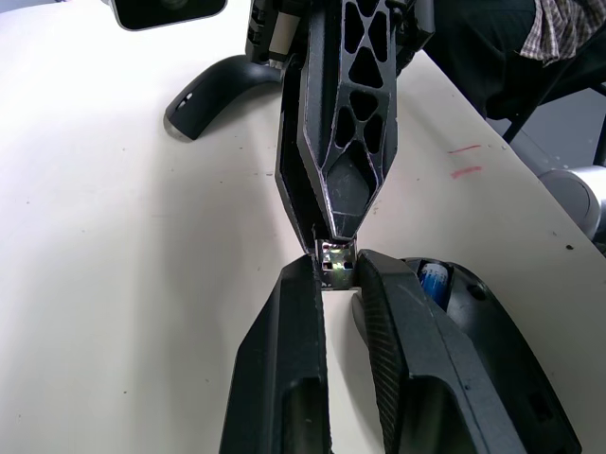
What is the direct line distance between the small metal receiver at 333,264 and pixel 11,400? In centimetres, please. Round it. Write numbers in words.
twenty centimetres
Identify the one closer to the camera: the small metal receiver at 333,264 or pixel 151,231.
the small metal receiver at 333,264
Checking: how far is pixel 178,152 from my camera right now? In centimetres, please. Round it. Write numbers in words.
twenty-nine centimetres
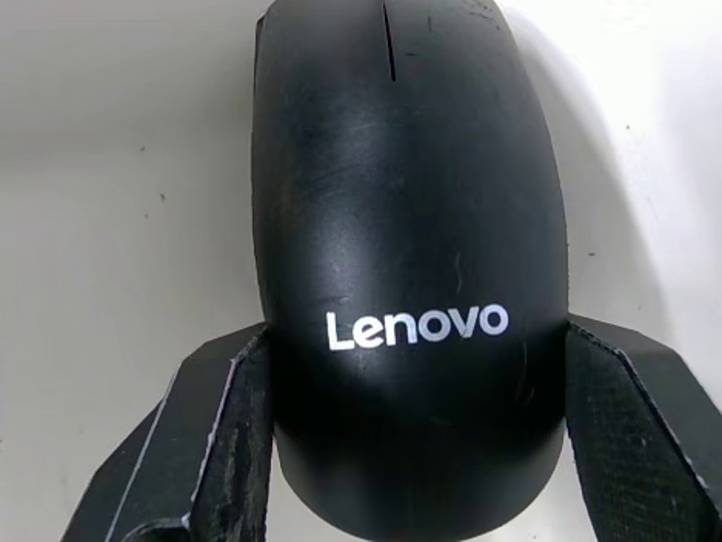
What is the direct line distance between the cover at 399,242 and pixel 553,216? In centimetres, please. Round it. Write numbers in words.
three centimetres
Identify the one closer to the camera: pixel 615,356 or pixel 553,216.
pixel 615,356
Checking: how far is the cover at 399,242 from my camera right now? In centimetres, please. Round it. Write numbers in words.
nine centimetres
